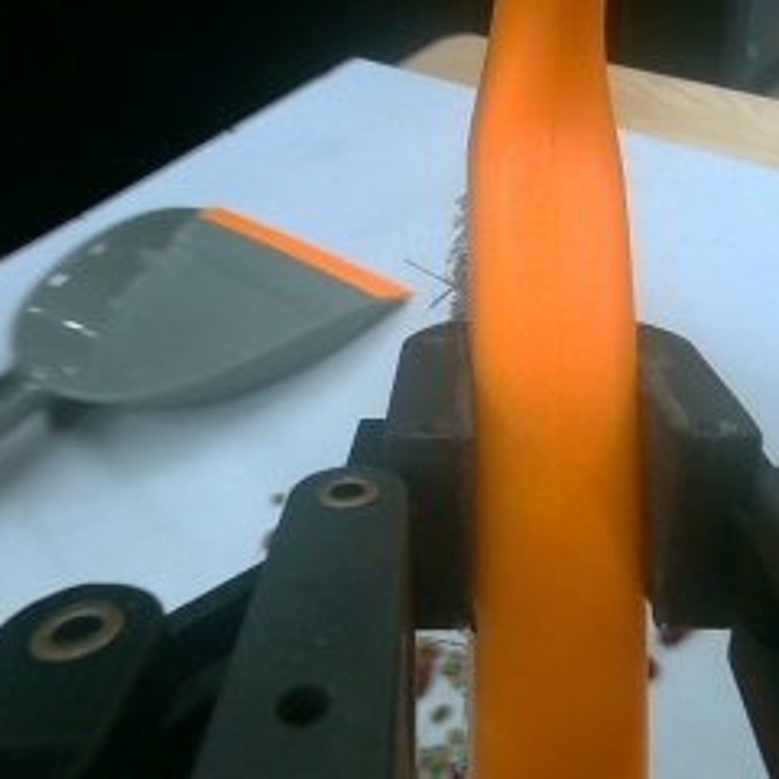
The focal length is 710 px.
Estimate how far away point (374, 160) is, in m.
0.45
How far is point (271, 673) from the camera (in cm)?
5.2
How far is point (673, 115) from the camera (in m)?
0.46
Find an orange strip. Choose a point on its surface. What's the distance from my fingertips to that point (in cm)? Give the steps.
Where the fingertips would meet: at (544, 443), depth ~ 11.2 cm
Orange strip: at (559, 657), depth ~ 8.5 cm
Ahead = object depth - fingertip depth = 8.5 - 11.2 = -2.7 cm
Right of the fingertips ~ 0.0 cm
Down from the fingertips ~ 2.4 cm
Straight-line distance = sqrt(ahead**2 + right**2 + down**2) = sqrt((-2.7)**2 + 0.0**2 + 2.4**2) = 3.6 cm
